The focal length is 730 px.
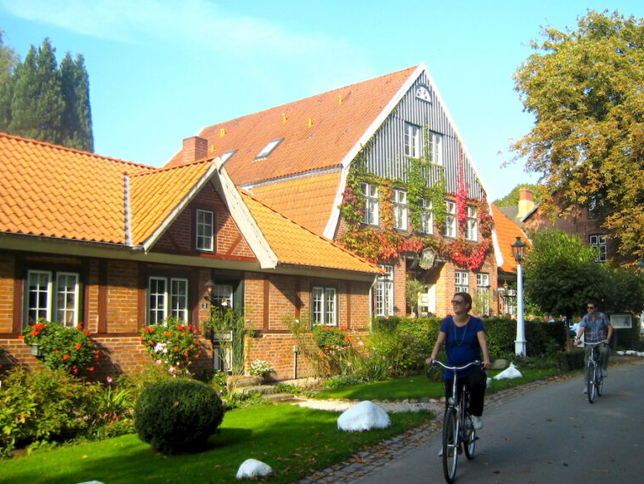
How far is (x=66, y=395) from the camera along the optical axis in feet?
38.9

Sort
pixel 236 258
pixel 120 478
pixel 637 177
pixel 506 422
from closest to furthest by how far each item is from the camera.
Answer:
pixel 120 478 → pixel 506 422 → pixel 236 258 → pixel 637 177

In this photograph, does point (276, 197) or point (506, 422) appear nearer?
point (506, 422)

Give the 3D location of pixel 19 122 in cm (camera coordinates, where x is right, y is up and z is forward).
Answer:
(-2032, 803, 4881)

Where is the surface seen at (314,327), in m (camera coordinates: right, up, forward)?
(-0.19, -2.27, 19.67)

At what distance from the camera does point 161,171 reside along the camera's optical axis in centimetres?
1807

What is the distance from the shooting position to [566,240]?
3339cm

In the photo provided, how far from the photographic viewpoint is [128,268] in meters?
15.2

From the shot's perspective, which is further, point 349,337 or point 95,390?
point 349,337

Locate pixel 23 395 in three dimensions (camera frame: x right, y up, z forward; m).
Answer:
(-4.67, -2.39, 11.37)

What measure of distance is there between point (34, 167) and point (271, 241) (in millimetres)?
6197

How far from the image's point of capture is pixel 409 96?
2969 centimetres

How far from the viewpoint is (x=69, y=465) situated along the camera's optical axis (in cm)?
974

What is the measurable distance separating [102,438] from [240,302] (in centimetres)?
646

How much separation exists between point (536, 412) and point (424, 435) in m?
2.74

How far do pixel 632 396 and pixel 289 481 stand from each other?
29.7ft

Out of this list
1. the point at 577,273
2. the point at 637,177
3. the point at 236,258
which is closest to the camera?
the point at 236,258

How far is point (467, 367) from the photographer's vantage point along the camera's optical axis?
8330mm

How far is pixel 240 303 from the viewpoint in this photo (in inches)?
709

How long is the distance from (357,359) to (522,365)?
4866mm

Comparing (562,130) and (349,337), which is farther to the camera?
(562,130)

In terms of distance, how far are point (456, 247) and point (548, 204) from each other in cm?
874

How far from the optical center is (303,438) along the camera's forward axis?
10.7 m
